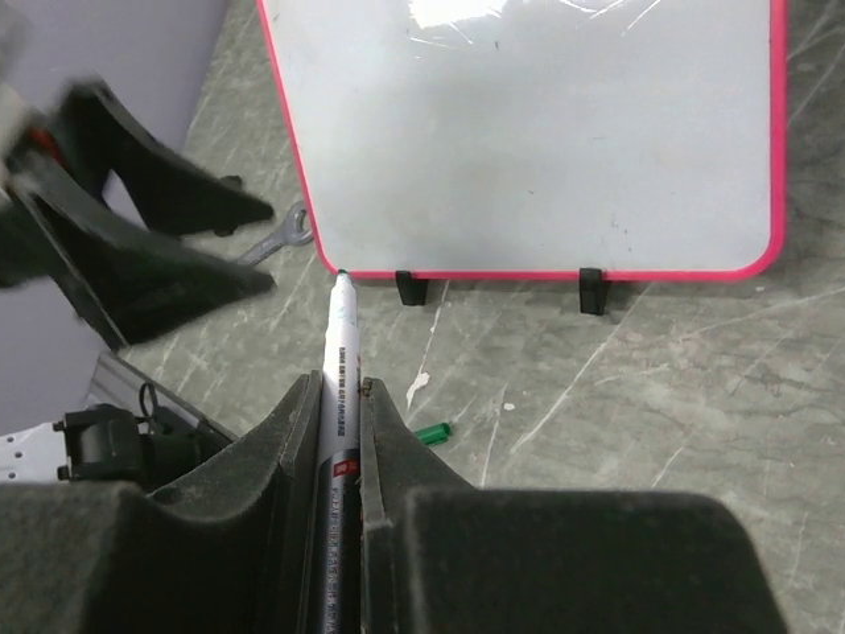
Do we move right or left to line up with the whiteboard seen at <538, 138>?
Right.
Report the distance the whiteboard seen at <538, 138> lies ahead of the fingertips along the gripper's heading. Give it in centimetres.
About 23.0 centimeters.
tool tip to the marker seen at <336, 544>, distance please
Give it in centimetres.
About 5.1 centimeters.
